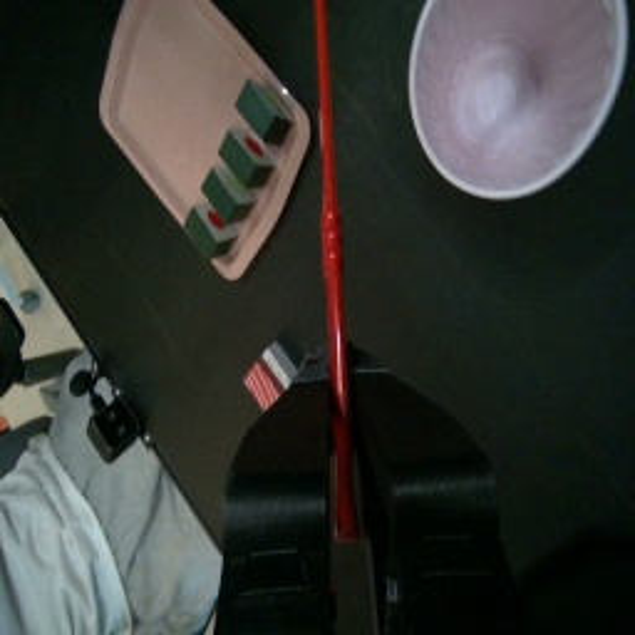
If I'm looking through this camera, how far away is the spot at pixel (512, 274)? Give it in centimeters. It's roughly 31.1 centimeters from the lens.
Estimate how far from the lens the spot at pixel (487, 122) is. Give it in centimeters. That's 28.4 centimeters.
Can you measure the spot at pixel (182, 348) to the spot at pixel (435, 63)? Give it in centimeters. Close to 34.8 centimeters.
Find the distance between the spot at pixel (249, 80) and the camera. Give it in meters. That's 0.326 meters.
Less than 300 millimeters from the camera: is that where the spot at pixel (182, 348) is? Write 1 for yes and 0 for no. 0
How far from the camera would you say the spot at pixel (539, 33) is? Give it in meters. 0.250 meters from the camera.
